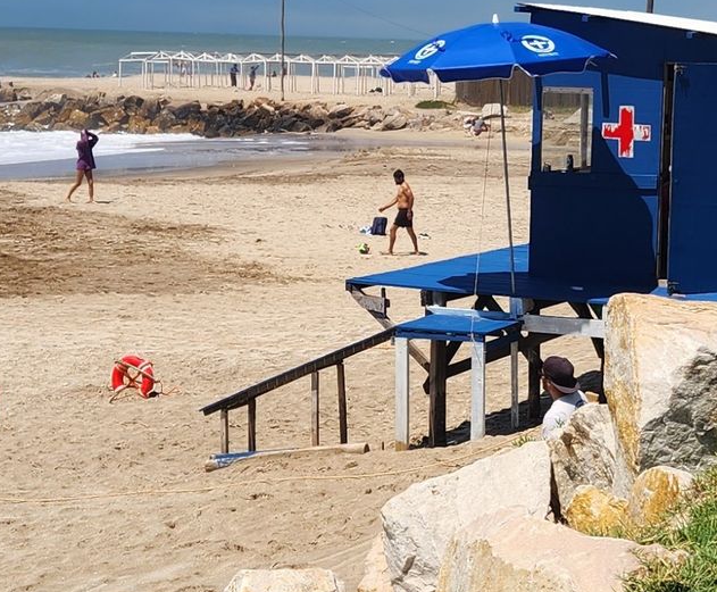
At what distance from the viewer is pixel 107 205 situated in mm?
36837

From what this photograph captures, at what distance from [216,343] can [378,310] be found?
4748mm

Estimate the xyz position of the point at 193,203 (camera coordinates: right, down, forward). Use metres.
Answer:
(-4.16, -2.37, 36.76)

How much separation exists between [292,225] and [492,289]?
18049mm

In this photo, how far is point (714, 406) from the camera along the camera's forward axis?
7.36 meters

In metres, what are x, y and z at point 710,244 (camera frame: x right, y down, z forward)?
(3.59, -0.51, 14.15)

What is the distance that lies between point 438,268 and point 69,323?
8.16m

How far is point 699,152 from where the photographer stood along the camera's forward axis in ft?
46.2

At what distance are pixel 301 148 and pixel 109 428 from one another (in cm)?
4107

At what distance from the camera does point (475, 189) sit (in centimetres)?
3960

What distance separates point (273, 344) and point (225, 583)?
30.4ft

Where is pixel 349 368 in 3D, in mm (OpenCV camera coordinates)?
(-104, 969, 19368)

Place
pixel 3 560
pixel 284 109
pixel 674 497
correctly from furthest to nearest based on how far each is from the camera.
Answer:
pixel 284 109, pixel 3 560, pixel 674 497

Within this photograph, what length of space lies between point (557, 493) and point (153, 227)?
25.0m

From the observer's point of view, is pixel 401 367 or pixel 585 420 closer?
pixel 585 420

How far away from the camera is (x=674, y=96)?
1416cm

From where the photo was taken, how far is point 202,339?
20.8 metres

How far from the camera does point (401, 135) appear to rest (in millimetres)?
61158

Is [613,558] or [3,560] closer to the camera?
[613,558]

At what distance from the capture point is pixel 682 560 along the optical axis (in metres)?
5.57

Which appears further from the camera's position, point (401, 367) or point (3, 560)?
point (401, 367)

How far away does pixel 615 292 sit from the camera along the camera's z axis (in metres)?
14.8

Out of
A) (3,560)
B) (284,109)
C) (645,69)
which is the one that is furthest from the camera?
(284,109)
